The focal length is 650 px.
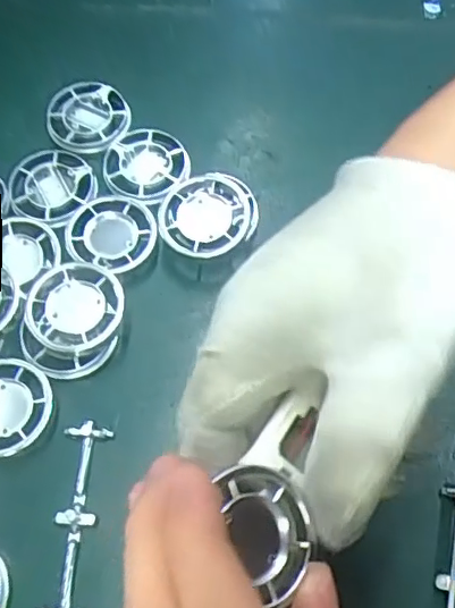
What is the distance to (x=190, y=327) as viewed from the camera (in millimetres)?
274

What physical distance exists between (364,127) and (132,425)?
24.8 cm

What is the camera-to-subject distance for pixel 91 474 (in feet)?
0.82

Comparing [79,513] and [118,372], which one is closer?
[79,513]

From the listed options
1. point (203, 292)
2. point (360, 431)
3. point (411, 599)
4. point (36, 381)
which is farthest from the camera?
point (203, 292)

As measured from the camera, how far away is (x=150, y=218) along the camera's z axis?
0.29 m

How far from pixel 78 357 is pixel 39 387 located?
0.02 m

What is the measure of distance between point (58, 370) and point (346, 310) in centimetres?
13.1

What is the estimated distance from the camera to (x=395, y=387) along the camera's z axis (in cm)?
17.2

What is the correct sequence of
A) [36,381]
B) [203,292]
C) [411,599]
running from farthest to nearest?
1. [203,292]
2. [36,381]
3. [411,599]

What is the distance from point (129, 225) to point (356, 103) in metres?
0.18

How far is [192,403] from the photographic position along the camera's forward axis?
19.9cm

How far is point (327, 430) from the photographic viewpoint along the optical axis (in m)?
0.18

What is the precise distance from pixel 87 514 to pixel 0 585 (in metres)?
0.04

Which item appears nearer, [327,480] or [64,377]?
[327,480]

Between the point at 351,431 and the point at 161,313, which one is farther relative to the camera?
the point at 161,313

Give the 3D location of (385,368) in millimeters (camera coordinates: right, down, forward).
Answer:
(42, 17, 172)

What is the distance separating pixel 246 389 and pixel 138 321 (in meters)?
0.09

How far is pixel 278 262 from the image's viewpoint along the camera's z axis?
200 millimetres

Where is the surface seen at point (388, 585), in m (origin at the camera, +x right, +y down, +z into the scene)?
(0.058, 0.102, 0.235)

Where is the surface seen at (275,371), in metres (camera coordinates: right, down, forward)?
(0.014, 0.020, 0.191)

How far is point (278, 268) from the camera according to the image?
0.648ft

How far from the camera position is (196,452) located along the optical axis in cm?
20.1
